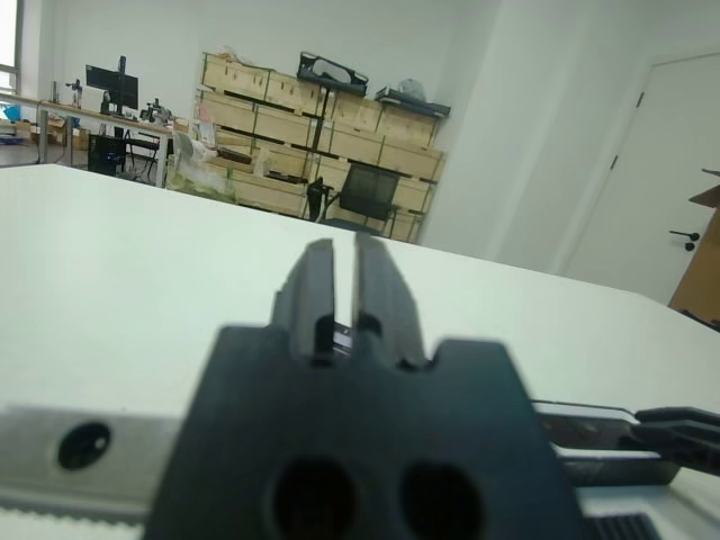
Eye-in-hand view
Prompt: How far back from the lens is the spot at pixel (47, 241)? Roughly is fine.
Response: The depth is 33 centimeters.

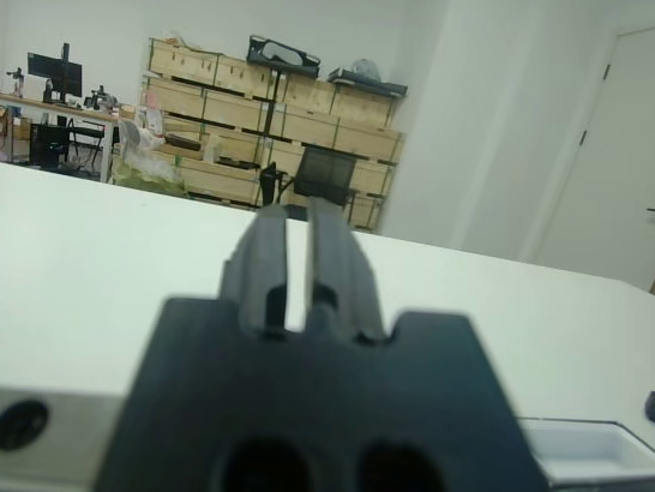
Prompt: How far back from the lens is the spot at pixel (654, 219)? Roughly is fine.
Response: The depth is 235 centimeters.

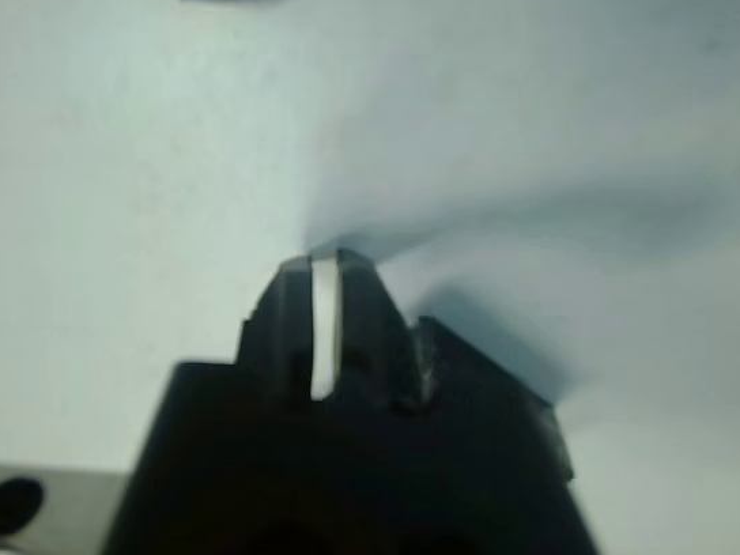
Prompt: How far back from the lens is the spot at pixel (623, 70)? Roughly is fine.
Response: The depth is 9 centimeters.

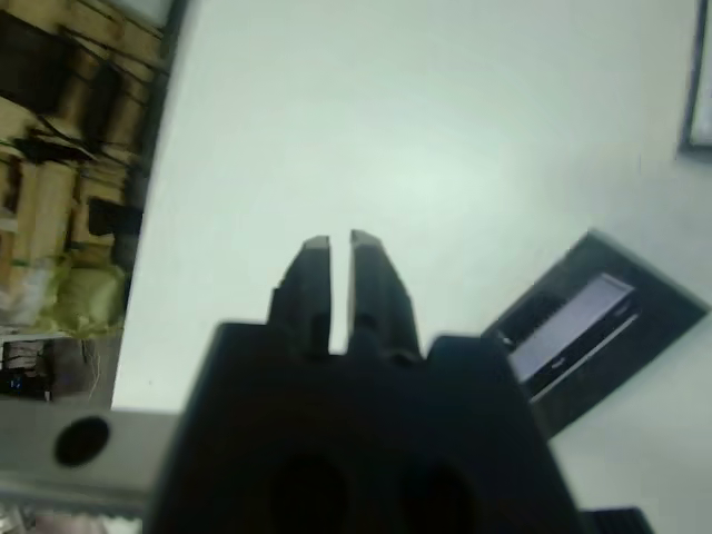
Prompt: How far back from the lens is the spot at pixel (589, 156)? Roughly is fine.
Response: The depth is 17 centimeters.

